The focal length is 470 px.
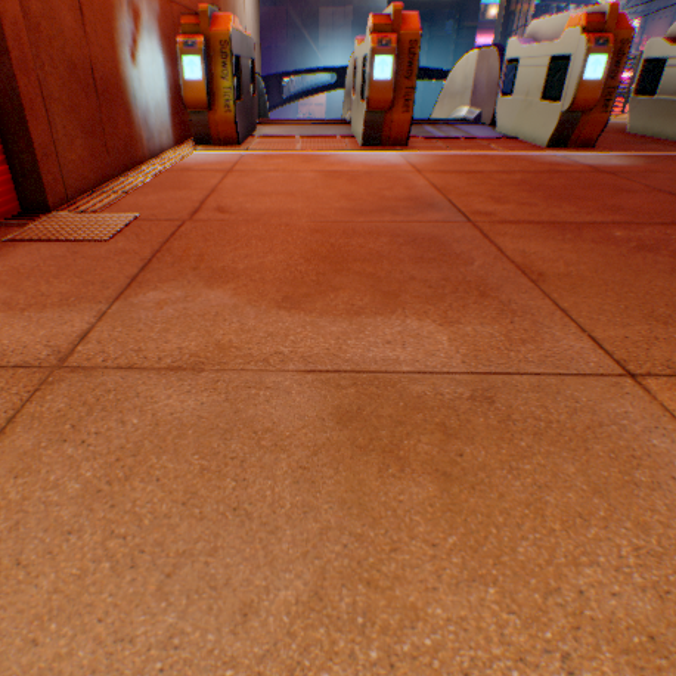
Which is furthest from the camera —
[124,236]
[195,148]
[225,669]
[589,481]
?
[195,148]

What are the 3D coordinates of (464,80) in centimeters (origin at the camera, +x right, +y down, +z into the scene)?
(211, -439, 843)

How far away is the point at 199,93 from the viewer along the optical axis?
4505 millimetres

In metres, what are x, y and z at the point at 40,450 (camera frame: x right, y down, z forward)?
(-0.63, 0.24, 0.94)

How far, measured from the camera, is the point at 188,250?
2.09m

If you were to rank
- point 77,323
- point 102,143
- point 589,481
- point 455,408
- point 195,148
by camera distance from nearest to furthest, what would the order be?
1. point 589,481
2. point 455,408
3. point 77,323
4. point 102,143
5. point 195,148

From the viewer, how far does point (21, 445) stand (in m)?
0.95

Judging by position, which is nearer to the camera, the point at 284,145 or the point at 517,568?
the point at 517,568

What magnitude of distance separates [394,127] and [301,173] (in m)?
1.66

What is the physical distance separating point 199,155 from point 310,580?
15.0 feet

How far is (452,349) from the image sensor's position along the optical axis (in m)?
1.39

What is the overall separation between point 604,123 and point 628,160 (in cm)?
65

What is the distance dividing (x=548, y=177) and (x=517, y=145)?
189cm

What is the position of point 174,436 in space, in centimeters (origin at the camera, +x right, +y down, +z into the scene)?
(-36, 22, 100)

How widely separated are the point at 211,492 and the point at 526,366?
0.90 metres

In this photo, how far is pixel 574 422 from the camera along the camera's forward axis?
44.0 inches

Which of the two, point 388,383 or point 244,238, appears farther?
point 244,238

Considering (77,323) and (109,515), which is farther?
(77,323)

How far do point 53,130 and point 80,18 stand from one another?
2.87ft

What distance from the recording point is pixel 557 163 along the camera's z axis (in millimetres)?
4426

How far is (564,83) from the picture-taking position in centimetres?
488

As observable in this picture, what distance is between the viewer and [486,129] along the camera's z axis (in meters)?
6.88

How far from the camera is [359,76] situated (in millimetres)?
5430
